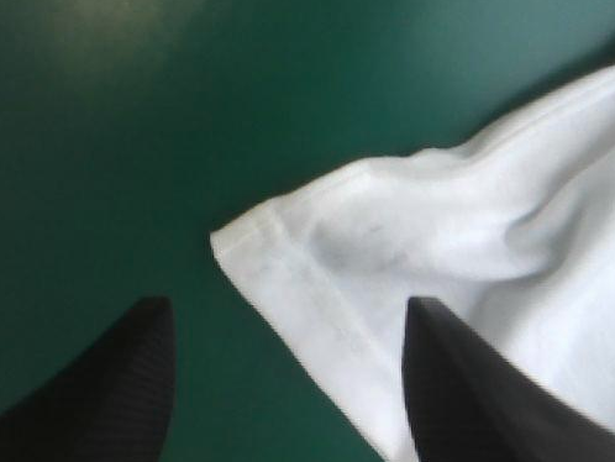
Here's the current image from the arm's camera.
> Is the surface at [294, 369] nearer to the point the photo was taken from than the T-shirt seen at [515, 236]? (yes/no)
No.
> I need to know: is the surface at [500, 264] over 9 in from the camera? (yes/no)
No.
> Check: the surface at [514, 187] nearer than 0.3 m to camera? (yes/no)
Yes.
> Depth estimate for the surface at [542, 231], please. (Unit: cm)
15.6 cm.
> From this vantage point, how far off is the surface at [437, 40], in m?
0.146 m.
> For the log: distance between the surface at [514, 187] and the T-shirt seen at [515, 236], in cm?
1.3 cm.
